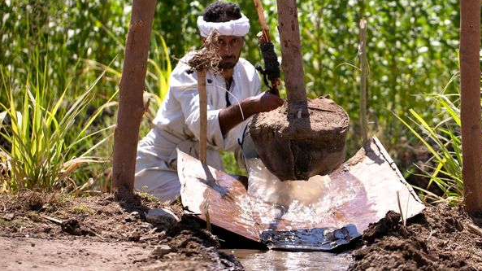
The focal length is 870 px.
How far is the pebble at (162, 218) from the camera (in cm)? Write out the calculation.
Opposite edges: (145, 213), (179, 220)
Real size ≈ 16.9 cm
Apparent size = √((179 − 145)² + (220 − 213)²) = 35 px
Distance from the camera = focal length × real size / apparent size = 870 × 16.9 / 35 = 420.1 cm
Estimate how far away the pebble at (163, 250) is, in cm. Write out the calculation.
Opposite edges: (153, 253), (170, 246)
Real size ≈ 8.1 cm
Apparent size = √((170 − 153)² + (253 − 246)²) = 18 px
Distance from the camera = focal length × real size / apparent size = 870 × 8.1 / 18 = 391.5 cm
